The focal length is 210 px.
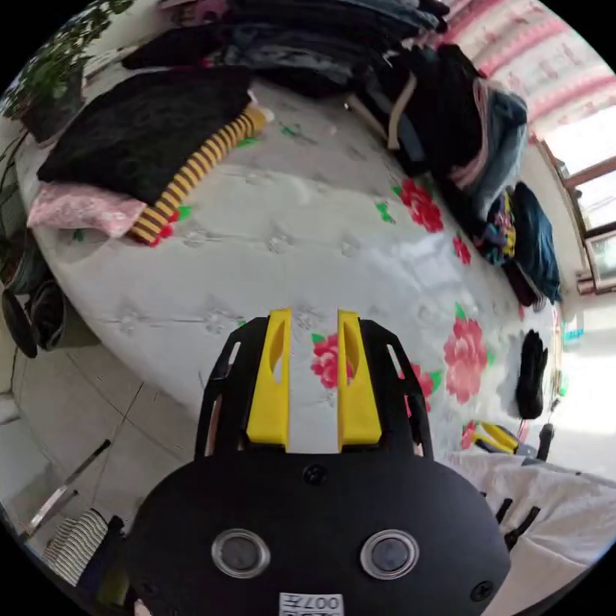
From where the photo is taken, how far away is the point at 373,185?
0.387 metres

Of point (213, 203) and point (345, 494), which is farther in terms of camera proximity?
point (213, 203)

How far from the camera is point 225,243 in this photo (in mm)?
281

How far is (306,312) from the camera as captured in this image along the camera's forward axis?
304 mm

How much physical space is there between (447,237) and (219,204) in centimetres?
51.8

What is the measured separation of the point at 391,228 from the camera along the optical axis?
0.383m

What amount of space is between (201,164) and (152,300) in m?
0.203

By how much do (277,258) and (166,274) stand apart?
159mm

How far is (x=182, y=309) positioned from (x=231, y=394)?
225mm

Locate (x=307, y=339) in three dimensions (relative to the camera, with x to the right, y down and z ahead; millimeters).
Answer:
(-1, 45, 298)

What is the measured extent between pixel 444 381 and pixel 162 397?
0.506m

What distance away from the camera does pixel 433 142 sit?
13.44 inches

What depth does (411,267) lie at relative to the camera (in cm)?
38.5

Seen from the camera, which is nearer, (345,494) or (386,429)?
(345,494)

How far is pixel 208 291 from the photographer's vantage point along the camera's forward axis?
0.264m

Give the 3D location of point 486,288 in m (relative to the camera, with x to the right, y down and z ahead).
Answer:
(0.531, -0.060, 0.488)

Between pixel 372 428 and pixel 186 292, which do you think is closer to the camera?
pixel 372 428

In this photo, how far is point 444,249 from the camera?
435mm

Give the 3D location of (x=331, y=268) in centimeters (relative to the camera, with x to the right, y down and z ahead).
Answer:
(3.7, -6.2, 32.7)

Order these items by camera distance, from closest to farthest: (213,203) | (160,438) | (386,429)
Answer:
(386,429) < (160,438) < (213,203)

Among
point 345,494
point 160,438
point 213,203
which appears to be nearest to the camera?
point 345,494

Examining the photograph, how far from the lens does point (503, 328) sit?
508 millimetres

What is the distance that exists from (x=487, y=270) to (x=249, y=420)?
2.440ft
